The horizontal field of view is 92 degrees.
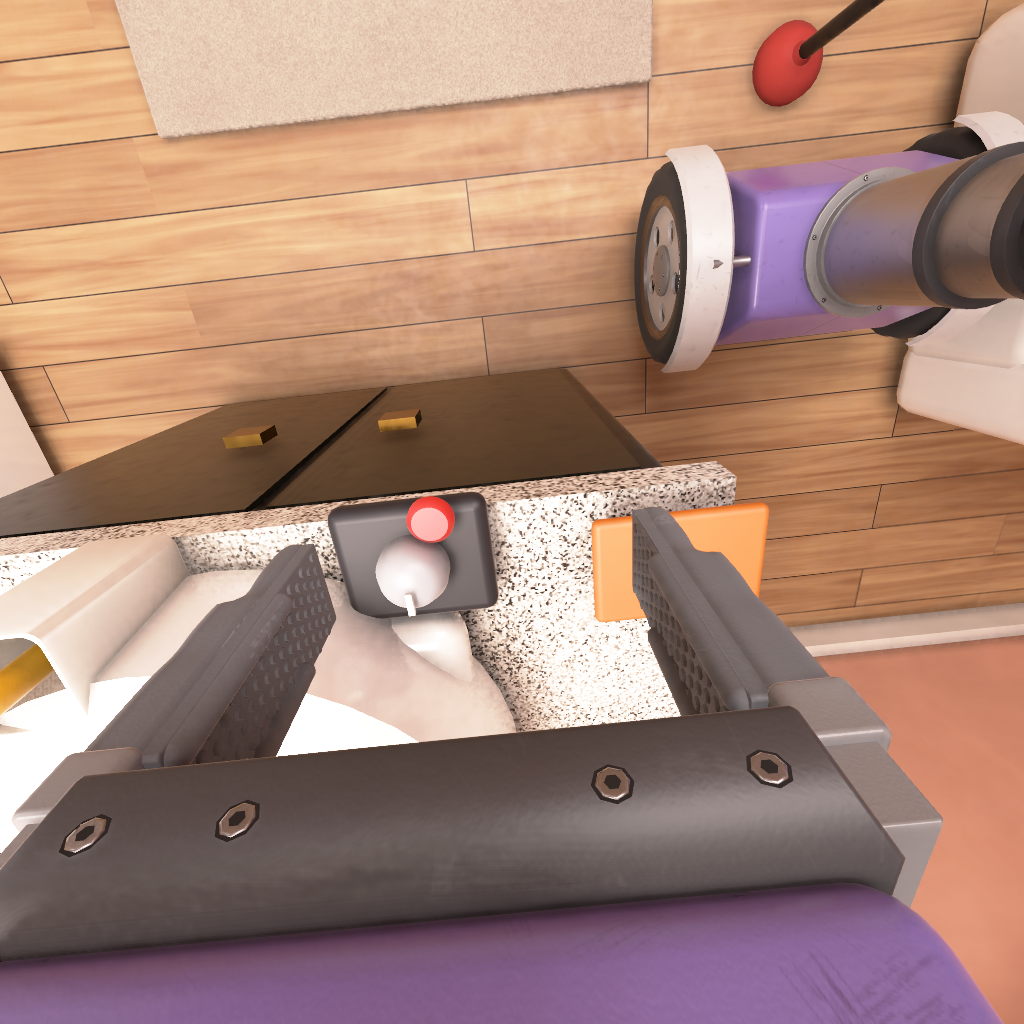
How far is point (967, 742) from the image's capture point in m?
1.12

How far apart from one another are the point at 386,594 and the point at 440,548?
0.05 metres

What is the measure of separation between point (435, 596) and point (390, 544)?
0.165 feet

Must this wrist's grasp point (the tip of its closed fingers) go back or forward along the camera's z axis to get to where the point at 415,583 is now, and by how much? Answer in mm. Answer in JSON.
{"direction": "forward", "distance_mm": 192}

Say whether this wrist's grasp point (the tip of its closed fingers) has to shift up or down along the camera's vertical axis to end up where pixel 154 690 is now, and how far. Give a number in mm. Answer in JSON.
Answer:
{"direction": "down", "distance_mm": 17}

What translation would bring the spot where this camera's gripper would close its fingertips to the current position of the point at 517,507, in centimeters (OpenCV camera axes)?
(1.5, -2.0, 24.5)

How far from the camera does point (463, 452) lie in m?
0.57

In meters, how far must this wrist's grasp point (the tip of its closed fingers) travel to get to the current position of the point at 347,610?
0.27

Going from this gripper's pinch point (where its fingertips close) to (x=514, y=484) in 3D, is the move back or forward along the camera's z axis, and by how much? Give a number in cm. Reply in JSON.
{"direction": "forward", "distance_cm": 27.6}

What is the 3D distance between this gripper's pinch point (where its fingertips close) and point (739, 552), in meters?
0.28

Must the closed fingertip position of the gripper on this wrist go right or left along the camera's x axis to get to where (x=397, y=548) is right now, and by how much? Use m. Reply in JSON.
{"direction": "left", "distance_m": 0.071}

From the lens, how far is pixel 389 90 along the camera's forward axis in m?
0.92

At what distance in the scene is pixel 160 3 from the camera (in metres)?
0.86

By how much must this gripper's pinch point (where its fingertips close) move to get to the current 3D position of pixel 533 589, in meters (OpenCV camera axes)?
(0.029, 0.051, 0.277)

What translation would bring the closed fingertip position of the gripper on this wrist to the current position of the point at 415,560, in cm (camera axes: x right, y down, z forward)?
(-5.7, 1.7, 19.2)

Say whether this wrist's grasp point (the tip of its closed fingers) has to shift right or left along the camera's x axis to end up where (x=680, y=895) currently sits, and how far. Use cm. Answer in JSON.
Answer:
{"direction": "right", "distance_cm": 2.7}

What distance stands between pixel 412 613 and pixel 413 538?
5.4 centimetres

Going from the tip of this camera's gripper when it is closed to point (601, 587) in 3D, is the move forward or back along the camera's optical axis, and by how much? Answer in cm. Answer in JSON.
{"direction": "forward", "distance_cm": 22.2}

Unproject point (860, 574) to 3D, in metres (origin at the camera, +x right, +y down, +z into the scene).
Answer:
(1.004, 0.180, 1.413)

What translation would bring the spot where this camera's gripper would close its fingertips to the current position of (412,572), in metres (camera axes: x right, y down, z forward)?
(-0.059, 0.025, 0.190)
